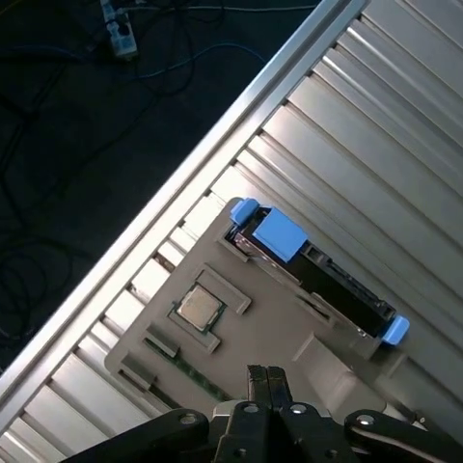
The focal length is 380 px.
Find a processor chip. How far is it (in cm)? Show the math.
Position in the image: (200, 308)
Edges: (184, 296), (215, 319)
Span in pixels = sqrt((215 - 184)**2 + (319 - 296)**2) = 39 px
Physical span ~ 3.6 cm
Distance = focal length * physical span / span in pixels = 380 * 3.6 / 39 = 35.1 cm
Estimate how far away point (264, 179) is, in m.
0.378
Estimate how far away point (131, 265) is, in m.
0.372
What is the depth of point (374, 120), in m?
0.383
